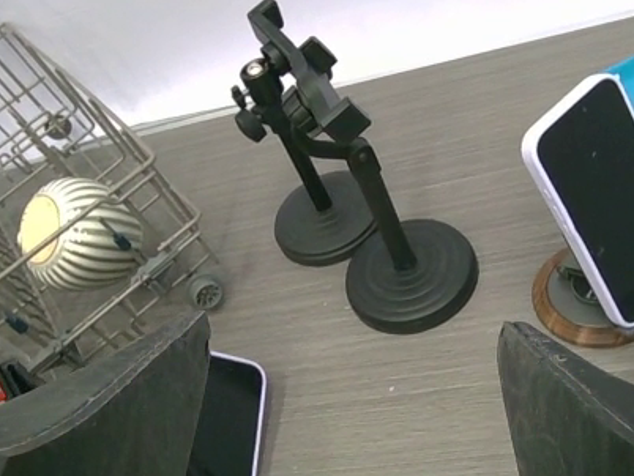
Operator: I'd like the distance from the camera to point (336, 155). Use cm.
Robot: 41.4
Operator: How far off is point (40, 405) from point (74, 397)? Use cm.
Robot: 0.5
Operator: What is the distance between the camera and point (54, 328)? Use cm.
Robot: 57.1
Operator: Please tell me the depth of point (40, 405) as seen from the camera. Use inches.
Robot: 3.6
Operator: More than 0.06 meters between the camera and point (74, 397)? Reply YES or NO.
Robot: YES.
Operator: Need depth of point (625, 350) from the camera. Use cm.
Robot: 40.6
